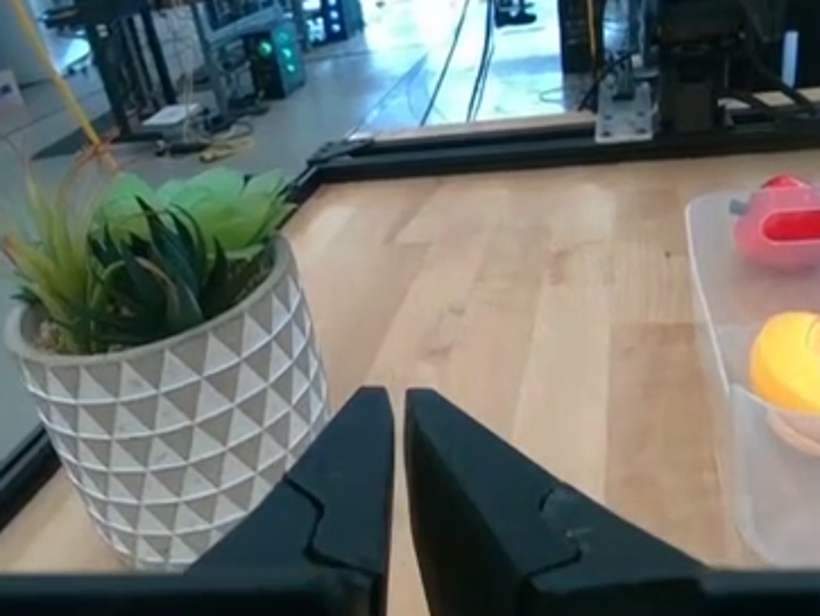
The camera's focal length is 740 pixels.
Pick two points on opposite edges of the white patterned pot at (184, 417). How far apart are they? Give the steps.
Actual size ≈ 12.2 cm
Opposite edges: (56, 448), (324, 381)
Size in the image = sqrt((324 - 56)^2 + (448 - 381)^2) = 276 px
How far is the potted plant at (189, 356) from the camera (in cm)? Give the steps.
Actual size ≈ 12.3 cm
Opposite edges: (29, 389), (313, 331)
Size in the image = sqrt((313 - 29)^2 + (389 - 331)^2) = 290 px
Distance from the camera = focal length * actual size / size in the image = 740 * 12.3 / 290 = 31.4 cm
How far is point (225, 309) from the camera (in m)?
0.31
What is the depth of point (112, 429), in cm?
29.7
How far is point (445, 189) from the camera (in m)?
0.72
